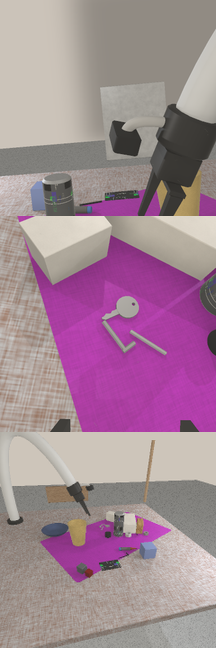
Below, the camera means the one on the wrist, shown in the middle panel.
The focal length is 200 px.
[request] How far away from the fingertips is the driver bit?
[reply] 11.2cm
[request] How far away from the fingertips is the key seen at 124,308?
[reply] 13.5cm
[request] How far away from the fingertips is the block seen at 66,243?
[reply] 16.1cm
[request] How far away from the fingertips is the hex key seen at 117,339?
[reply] 10.5cm
